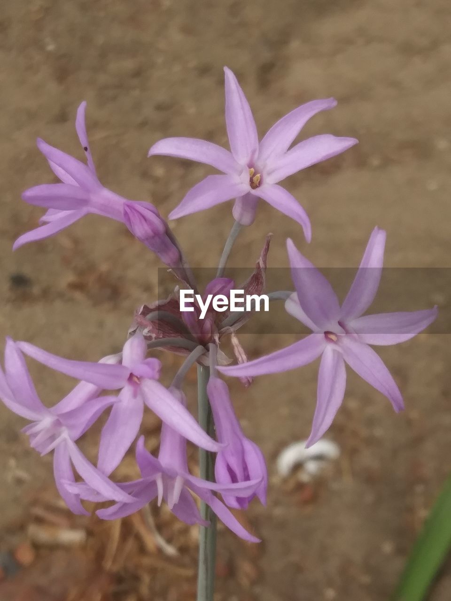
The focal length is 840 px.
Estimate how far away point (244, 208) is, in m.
0.141
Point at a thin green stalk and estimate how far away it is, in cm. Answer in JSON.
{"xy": [228, 248], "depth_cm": 14.2}
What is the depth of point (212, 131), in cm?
31.9
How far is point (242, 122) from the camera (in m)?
0.140
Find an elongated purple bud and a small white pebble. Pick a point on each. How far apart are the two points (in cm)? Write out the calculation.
Elongated purple bud: pixel (151, 232), depth ≈ 13.1 cm
Small white pebble: pixel (307, 457), depth ≈ 24.8 cm
Gap in the image plane ≈ 6.7 cm
Depth gap = 24.8 - 13.1 = 11.7 cm
Straight-line distance = √(gap in the image plane² + depth gap²) = √(6.7² + 11.7²) = 13.5 cm
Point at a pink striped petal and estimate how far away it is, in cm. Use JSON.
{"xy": [81, 368], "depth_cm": 11.7}
